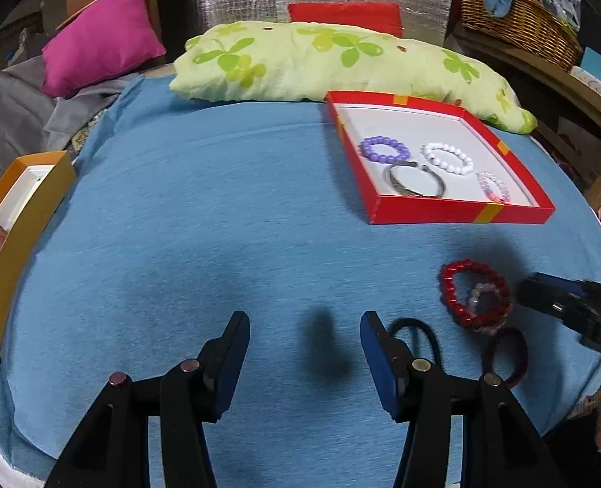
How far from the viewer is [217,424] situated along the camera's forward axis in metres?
0.122

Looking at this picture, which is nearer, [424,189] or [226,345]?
[226,345]

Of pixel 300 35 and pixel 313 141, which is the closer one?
pixel 313 141

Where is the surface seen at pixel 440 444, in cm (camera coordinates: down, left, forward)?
(4.9, -3.4, 4.0)

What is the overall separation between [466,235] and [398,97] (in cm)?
28.2

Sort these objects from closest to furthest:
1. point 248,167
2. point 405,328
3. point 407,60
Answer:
point 405,328, point 248,167, point 407,60

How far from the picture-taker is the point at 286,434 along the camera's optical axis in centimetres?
12.0

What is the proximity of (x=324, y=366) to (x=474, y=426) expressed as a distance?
105mm

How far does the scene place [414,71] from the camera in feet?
1.105

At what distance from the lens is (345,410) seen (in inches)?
5.04

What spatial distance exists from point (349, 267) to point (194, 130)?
0.313 metres

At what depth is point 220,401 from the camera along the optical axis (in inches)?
2.68

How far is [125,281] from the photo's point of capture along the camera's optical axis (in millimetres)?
178

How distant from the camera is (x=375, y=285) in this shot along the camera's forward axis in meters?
0.175

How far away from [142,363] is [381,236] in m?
0.211

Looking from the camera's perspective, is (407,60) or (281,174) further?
(407,60)

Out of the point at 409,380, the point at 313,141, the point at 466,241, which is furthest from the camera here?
the point at 313,141

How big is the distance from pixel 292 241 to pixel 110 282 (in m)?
0.168

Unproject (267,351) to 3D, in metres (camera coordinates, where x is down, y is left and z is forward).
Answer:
(0.068, 0.021, 0.149)

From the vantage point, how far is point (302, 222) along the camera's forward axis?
0.212m

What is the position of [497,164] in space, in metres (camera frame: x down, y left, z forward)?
(-0.121, -0.293, 0.281)

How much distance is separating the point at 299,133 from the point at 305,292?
0.740 feet

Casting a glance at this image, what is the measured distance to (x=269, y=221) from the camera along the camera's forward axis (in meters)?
0.213
